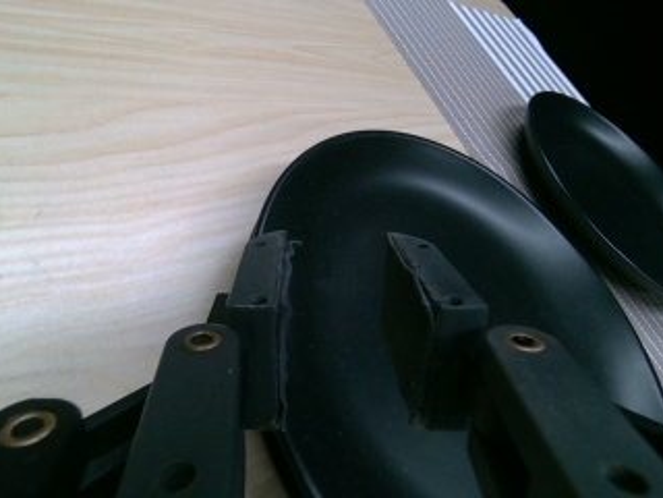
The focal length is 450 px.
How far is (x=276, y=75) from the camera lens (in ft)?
0.893

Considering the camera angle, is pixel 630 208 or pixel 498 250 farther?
pixel 630 208

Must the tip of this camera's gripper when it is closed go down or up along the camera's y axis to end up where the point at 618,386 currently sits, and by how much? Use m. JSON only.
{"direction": "down", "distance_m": 0.060}

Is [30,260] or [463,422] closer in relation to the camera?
[463,422]

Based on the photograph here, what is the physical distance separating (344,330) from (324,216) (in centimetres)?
5.0

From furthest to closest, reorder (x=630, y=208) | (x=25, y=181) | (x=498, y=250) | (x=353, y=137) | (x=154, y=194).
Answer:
(x=630, y=208) > (x=498, y=250) > (x=353, y=137) > (x=154, y=194) > (x=25, y=181)

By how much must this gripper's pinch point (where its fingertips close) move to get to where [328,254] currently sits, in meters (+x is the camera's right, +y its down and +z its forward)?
(-0.003, -0.005, 0.077)

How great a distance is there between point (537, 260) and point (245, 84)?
189 mm

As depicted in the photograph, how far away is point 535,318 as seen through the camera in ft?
0.775

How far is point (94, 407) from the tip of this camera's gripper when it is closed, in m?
0.089

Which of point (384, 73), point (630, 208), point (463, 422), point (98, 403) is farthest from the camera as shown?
point (630, 208)

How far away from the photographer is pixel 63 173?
16.9 centimetres

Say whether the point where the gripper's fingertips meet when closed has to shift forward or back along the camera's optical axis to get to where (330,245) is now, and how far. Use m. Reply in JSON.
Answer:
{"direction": "forward", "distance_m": 0.079}

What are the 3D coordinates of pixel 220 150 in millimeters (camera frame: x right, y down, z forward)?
(-55, -48, 217)

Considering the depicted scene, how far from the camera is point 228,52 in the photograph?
260 mm

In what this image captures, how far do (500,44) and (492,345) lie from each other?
0.526 m

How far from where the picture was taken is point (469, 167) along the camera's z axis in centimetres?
25.1

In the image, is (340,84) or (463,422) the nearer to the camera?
(463,422)

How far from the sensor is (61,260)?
0.152 meters

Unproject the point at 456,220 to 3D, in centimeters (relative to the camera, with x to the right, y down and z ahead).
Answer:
(6.6, -1.5, 24.5)

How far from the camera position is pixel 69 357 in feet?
0.453

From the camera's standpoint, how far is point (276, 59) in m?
0.281

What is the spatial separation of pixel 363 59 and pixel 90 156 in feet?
0.742

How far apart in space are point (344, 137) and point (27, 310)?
5.75 inches

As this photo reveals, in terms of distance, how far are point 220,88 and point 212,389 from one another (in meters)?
0.215

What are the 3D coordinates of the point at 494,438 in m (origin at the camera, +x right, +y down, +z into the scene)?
(0.025, 0.029, 0.071)

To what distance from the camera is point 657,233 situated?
409 mm
